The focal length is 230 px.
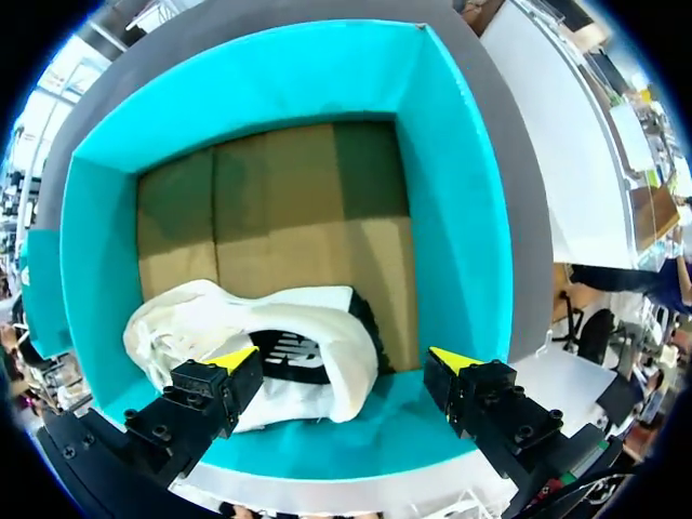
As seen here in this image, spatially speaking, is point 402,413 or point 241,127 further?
point 241,127

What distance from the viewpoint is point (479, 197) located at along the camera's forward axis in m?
0.102

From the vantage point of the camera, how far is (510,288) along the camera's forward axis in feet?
0.299

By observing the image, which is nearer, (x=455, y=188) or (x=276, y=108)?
(x=455, y=188)

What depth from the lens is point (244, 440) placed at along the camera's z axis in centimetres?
13.1

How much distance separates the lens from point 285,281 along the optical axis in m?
0.226

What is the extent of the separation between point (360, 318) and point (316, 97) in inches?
8.82

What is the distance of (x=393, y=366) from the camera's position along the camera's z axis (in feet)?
0.754

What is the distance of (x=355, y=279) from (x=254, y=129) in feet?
0.663

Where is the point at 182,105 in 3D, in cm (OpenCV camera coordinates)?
(-15.3, -15.1, 13.5)

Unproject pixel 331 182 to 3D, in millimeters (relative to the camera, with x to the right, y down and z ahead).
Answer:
(-13, -85, 226)

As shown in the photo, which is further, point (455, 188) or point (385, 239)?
point (385, 239)

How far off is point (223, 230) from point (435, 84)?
24.1cm

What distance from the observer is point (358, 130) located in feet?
0.733

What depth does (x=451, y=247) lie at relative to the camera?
0.469 ft

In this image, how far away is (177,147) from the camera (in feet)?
0.653

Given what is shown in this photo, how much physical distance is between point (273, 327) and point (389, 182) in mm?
180

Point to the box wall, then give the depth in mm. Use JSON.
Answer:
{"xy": [454, 248], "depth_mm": 139}
